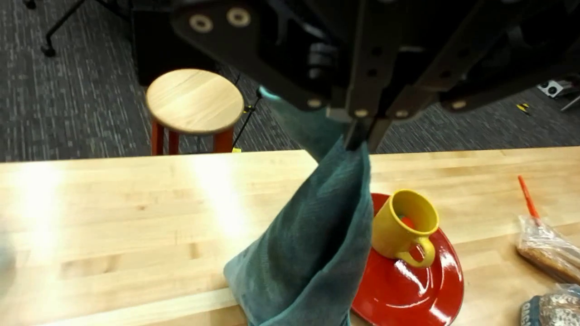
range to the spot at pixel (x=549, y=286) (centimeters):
52.9
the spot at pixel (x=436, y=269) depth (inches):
18.9
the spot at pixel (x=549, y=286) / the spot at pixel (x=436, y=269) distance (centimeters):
21.2
